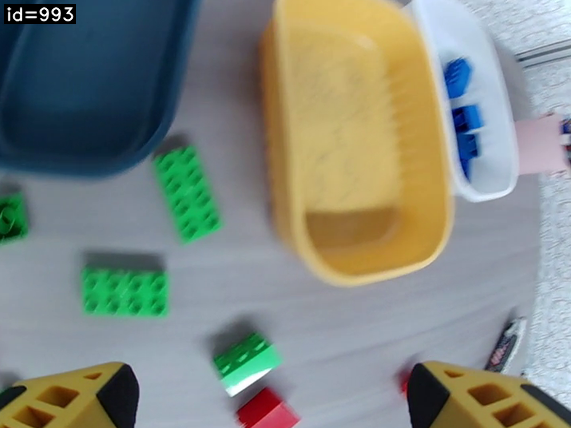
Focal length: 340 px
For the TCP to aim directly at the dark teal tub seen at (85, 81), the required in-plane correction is 13.8 centimetres left and 8.8 centimetres up.
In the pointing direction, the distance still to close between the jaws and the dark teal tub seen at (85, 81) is 18.2 centimetres.
